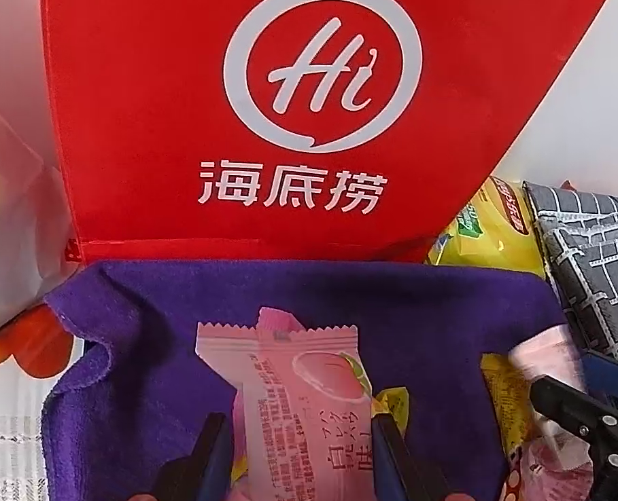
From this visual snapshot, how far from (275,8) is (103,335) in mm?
158

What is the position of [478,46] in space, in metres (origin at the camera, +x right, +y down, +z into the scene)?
(0.074, -0.093, 0.159)

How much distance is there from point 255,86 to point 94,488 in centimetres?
18.0

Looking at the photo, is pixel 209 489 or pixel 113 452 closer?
pixel 209 489

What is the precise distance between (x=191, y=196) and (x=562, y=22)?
19.9 cm

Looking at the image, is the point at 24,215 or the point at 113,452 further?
the point at 24,215

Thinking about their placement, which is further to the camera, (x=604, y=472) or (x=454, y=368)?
(x=454, y=368)

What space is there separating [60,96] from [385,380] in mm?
228

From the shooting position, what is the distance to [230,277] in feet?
0.77

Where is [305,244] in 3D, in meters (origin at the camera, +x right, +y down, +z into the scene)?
(-0.002, -0.003, 0.242)

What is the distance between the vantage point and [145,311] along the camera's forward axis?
217 millimetres

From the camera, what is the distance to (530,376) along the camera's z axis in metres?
0.18

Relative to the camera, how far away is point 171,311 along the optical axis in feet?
0.75

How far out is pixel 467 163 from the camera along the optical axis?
21.5 cm

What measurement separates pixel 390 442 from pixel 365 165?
143 mm

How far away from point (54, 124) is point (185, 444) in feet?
0.54

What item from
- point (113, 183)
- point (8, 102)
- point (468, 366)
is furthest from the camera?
point (468, 366)

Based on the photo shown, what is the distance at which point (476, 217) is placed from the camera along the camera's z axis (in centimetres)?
31.3

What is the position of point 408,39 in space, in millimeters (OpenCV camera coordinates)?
(41, -89, 155)

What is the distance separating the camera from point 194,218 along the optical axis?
8.29 inches

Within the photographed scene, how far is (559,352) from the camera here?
17.8cm

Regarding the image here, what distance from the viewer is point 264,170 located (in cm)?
19.7

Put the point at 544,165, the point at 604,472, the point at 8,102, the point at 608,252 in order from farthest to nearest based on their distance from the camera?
the point at 544,165 > the point at 608,252 > the point at 8,102 > the point at 604,472
